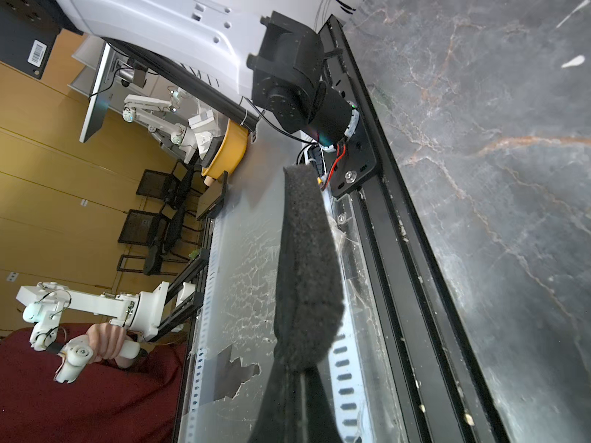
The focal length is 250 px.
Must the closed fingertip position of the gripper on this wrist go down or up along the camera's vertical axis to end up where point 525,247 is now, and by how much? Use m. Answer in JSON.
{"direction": "up", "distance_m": 0.034}

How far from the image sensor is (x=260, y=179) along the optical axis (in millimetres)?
538

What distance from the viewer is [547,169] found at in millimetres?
171

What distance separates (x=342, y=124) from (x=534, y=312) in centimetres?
25.3

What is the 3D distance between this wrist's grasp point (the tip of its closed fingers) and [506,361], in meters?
0.151

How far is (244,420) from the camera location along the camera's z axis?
0.333 metres

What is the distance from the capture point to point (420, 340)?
0.199 meters

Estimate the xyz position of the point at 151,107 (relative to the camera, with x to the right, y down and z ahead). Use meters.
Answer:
(-0.630, -0.467, 1.078)

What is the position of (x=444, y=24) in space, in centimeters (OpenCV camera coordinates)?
(16.8, -20.8, 28.0)

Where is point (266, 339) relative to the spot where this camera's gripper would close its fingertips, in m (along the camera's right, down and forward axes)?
(-0.041, 0.104, 0.253)

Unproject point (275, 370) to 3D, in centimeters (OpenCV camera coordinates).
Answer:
(-0.6, 4.5, 8.0)

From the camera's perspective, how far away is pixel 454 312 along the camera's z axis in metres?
0.189

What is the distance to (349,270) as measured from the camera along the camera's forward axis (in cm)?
27.1

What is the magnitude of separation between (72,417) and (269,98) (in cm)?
89.7

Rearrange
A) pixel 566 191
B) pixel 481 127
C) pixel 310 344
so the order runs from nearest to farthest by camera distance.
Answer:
pixel 310 344 < pixel 566 191 < pixel 481 127

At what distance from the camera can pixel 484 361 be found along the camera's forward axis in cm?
16.6

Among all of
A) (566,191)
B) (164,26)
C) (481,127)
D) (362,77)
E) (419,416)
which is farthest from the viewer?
(362,77)

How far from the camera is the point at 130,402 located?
709 mm

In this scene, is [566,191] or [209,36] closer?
[566,191]

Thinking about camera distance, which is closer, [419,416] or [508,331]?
[508,331]

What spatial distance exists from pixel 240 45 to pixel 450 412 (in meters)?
0.335

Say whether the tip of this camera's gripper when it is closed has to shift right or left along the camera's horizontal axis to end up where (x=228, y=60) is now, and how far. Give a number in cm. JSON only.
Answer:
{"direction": "left", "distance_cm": 6.8}

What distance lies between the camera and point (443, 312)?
7.55 inches

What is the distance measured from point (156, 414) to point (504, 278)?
0.917m

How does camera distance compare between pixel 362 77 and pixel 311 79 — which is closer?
pixel 311 79

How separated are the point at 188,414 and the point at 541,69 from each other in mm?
654

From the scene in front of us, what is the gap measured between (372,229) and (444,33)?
219 mm
